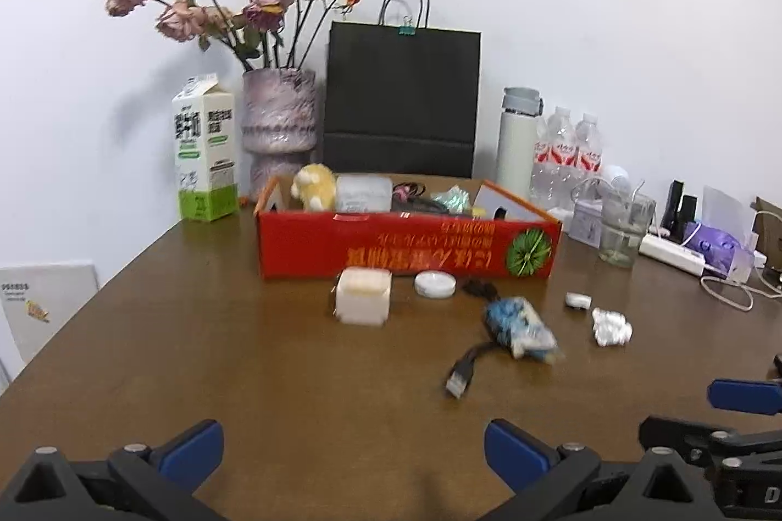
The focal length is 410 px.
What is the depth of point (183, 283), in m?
0.402
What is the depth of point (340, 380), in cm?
27.5
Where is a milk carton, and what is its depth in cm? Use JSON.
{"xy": [201, 106], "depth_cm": 50.1}
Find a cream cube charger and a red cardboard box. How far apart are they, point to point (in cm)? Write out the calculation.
Cream cube charger: pixel (364, 289), depth ≈ 32.6 cm
Red cardboard box: pixel (299, 242), depth ≈ 38.5 cm
Gap in the image plane ≈ 7.8 cm
Depth gap = 38.5 - 32.6 = 5.9 cm
Total distance = √(gap in the image plane² + depth gap²) = √(7.8² + 5.9²) = 9.8 cm
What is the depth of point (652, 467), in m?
0.071
